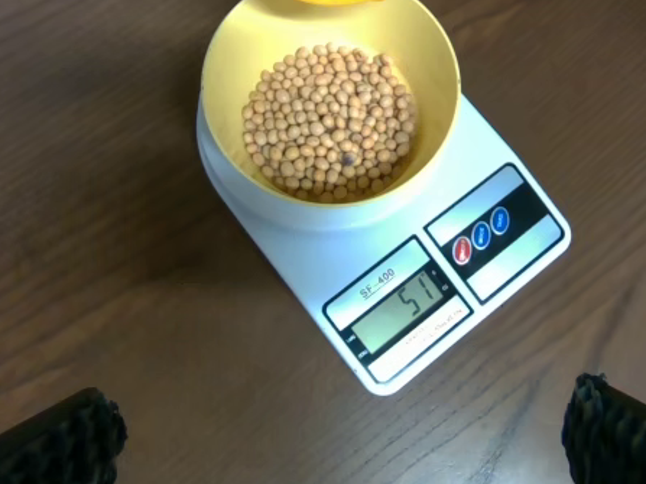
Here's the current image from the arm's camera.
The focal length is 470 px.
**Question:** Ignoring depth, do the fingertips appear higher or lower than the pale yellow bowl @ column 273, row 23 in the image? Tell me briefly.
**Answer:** The fingertips are lower in the image.

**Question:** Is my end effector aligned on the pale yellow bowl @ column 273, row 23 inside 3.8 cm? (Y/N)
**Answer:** N.

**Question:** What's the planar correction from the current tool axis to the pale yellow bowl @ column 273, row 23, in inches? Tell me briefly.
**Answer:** Move 1.4 in left and 2.8 in up.

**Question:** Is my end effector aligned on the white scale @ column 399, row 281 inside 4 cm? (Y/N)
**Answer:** N.

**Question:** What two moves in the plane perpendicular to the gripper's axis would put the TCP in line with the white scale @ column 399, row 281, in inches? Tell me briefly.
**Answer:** Shift 1.2 in right and 2.3 in down.

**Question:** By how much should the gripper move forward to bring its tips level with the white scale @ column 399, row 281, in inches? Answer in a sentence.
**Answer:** For the fingertips to be even with the white scale @ column 399, row 281, the arm must advance 6.2 in.

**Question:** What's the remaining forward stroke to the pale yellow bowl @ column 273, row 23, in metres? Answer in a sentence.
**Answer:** The axial distance from the jaws to the pale yellow bowl @ column 273, row 23 is 0.194 m.

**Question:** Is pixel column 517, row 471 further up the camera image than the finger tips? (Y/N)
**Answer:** N.

